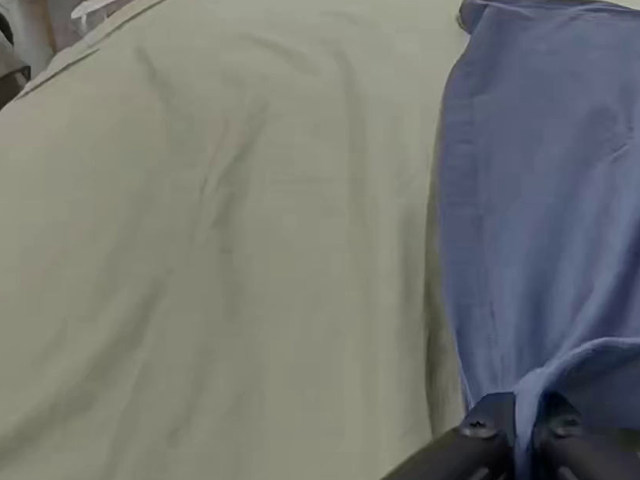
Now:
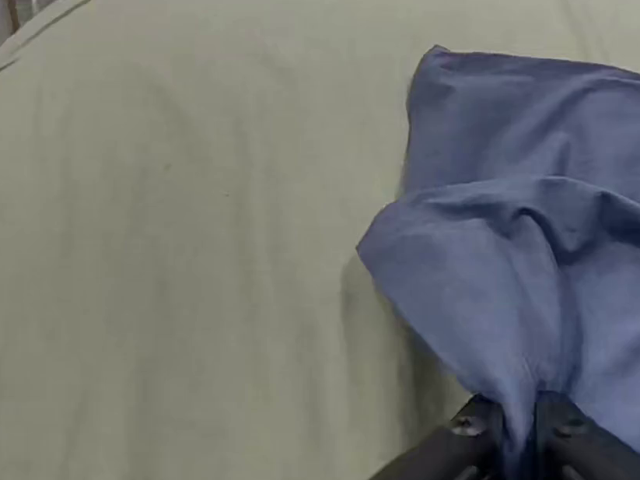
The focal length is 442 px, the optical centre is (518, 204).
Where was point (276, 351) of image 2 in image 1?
[384, 139]
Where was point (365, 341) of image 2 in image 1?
[444, 129]
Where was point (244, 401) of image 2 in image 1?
[363, 163]
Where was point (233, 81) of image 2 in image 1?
[319, 30]
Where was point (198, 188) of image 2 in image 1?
[312, 80]
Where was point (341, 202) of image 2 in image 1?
[419, 75]
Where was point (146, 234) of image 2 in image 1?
[275, 105]
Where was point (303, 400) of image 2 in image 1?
[405, 157]
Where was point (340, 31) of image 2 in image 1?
out of view
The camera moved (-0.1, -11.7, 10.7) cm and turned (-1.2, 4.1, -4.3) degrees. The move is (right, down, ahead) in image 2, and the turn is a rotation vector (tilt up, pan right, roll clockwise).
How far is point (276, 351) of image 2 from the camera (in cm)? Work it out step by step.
Same point in image 1: (384, 139)
Lens distortion: too large to triangulate
Depth ~ 16.3 cm
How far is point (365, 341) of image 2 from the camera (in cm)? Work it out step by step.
Same point in image 1: (444, 129)
Lens distortion: too large to triangulate
Depth ~ 17.4 cm
